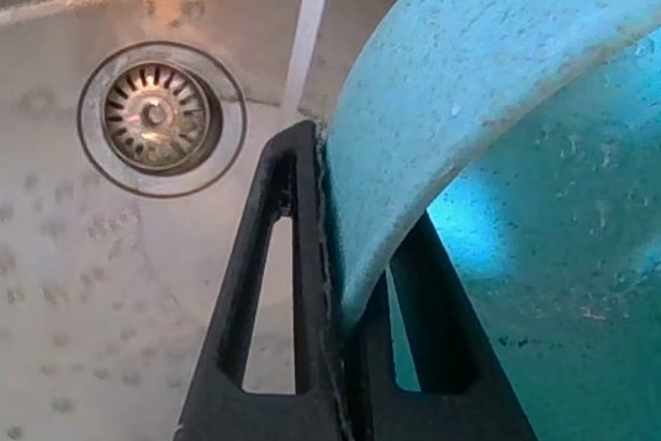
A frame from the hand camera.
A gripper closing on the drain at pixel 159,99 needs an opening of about 4.5 inches.
